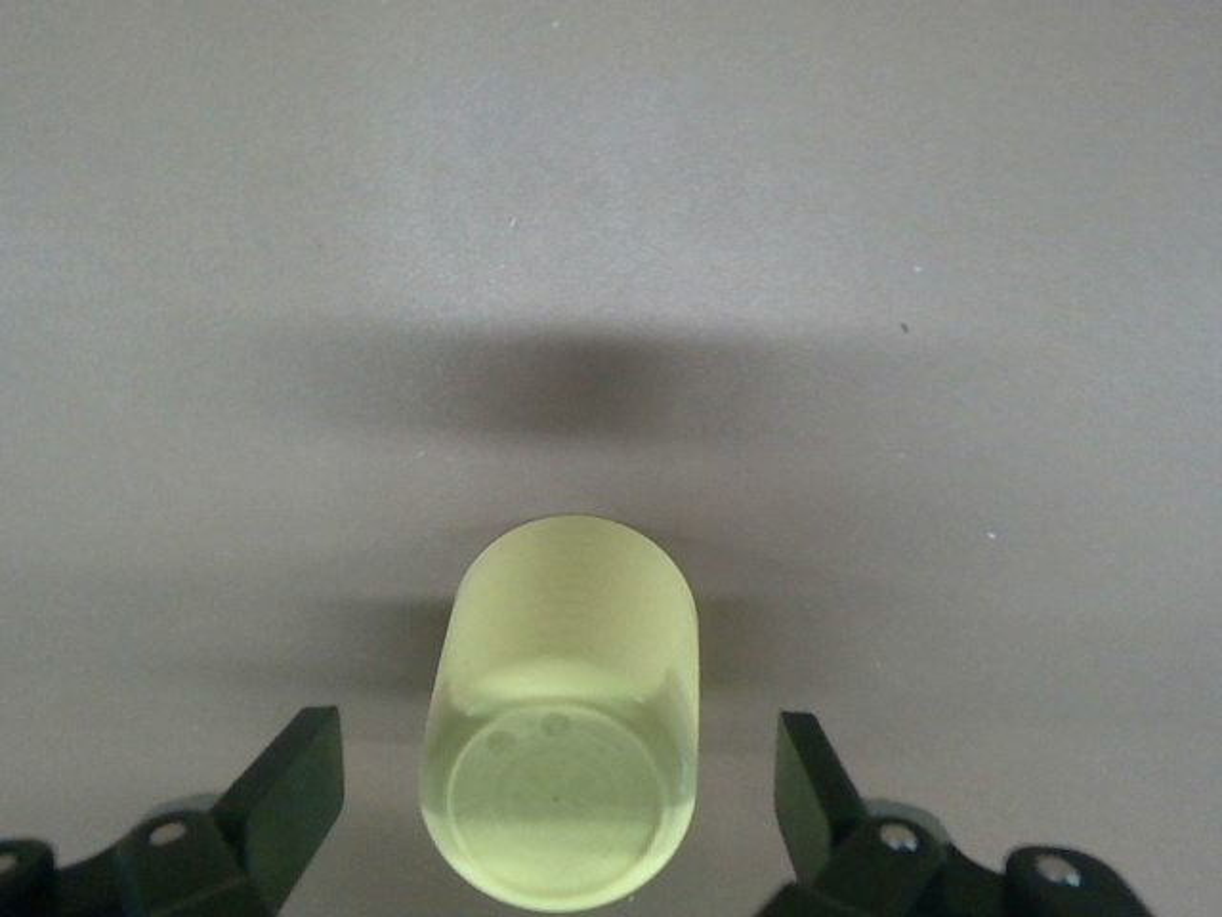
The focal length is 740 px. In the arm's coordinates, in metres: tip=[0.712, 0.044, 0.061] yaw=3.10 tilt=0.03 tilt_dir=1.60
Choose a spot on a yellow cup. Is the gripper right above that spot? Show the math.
Yellow cup: pixel (558, 774)
Going straight down, the gripper lands at: (567, 730)
Error right in the picture ≈ 0.000 m
Error up in the picture ≈ 0.001 m
Picture right, in the arm's axes = (cos(yaw), sin(yaw)) = (cos(3.10), sin(3.10)) = (-0.999, 0.042)
Picture up, in the arm's axes = (-sin(yaw), cos(yaw)) = (-0.042, -0.999)
Move = error right × picture right + error up × picture up = 0.000 × (-0.999, 0.042) + 0.001 × (-0.042, -0.999) = (0.000, -0.001) m
Goal = tip + move = (0.712, 0.044) + (0.000, -0.001) = (0.712, 0.043) m
Length of the move = √(0.000² + (-0.001)²) = 0.001 m
Lined up (within 0.02 m)? 0.001 < 0.02, so yes
